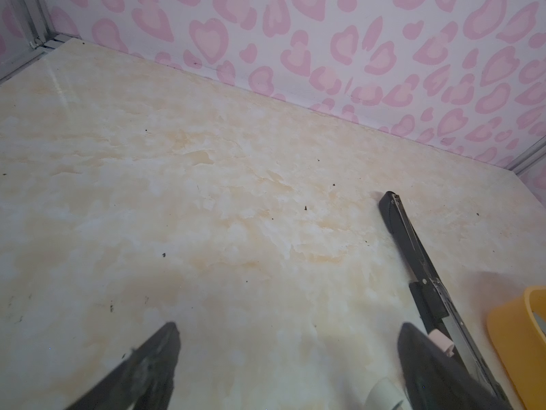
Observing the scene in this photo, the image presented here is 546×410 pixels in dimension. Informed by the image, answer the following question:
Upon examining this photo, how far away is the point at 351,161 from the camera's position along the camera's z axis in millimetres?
439

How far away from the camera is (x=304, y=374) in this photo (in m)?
0.215

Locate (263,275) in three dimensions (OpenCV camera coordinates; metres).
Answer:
(-0.009, 0.075, 0.262)

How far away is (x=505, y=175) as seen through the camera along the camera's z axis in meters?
0.601

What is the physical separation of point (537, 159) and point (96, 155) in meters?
1.028

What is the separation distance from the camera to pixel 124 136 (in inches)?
12.91

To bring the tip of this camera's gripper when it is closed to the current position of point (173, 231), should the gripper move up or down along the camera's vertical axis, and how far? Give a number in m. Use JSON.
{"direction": "up", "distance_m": 0.023}

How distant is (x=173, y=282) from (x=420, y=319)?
11.58 inches

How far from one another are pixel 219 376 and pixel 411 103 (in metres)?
0.628

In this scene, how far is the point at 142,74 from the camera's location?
1.392 feet

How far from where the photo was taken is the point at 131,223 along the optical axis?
259 millimetres

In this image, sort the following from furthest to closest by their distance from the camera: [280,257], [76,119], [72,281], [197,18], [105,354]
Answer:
[197,18]
[76,119]
[280,257]
[72,281]
[105,354]

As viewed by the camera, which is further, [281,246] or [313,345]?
[281,246]

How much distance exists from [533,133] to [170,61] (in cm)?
93.5

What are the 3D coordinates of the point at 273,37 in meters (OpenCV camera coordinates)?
(0.003, -0.309, 0.452)

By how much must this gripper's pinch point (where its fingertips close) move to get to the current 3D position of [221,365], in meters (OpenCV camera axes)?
(-0.049, 0.081, 0.110)

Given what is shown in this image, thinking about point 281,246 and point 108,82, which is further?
point 108,82

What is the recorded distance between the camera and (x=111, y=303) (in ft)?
0.697

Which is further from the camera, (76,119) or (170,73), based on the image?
(170,73)

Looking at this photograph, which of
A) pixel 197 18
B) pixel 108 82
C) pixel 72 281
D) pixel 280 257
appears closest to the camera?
pixel 72 281

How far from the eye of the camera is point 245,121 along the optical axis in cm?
42.4

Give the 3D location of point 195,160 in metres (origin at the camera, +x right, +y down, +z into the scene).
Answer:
(-0.110, -0.060, 0.337)

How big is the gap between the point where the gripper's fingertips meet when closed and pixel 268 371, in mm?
147

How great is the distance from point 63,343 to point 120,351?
42 mm

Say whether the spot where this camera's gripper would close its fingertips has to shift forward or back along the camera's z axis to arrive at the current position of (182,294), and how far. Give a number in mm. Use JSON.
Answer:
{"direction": "forward", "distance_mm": 136}

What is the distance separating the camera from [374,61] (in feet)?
1.558

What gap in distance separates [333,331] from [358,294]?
0.058 metres
